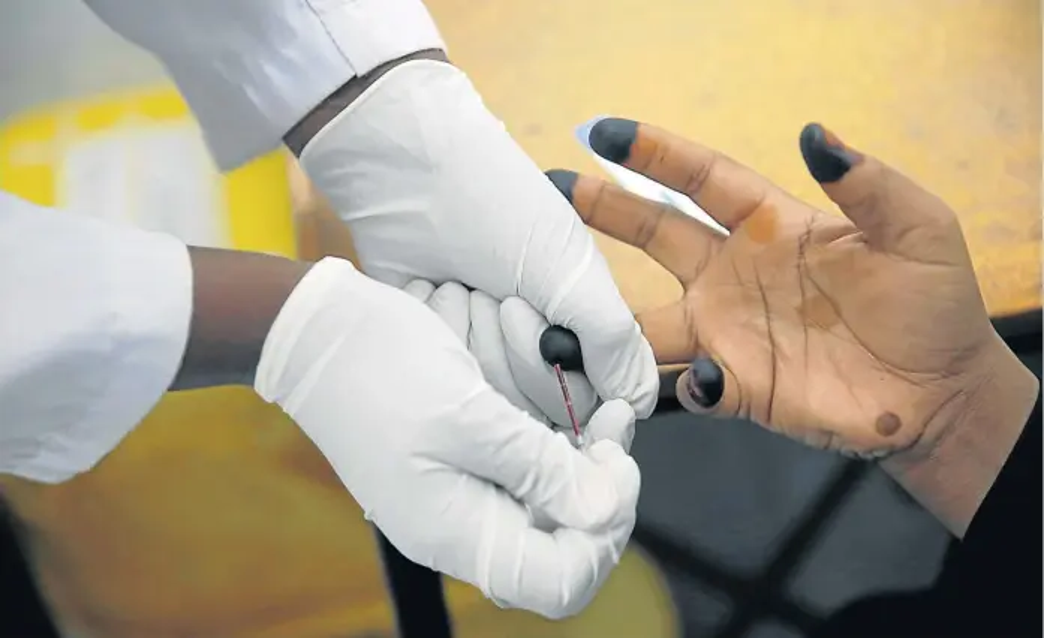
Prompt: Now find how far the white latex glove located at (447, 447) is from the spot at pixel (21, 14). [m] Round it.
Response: 0.41 meters

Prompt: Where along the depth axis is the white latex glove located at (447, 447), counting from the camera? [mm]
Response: 547 millimeters

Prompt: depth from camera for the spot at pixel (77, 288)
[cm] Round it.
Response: 52 centimeters

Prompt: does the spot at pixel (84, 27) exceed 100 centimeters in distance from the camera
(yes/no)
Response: no

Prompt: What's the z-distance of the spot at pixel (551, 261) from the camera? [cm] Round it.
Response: 61 centimeters

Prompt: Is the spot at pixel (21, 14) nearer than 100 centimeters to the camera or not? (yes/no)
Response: yes

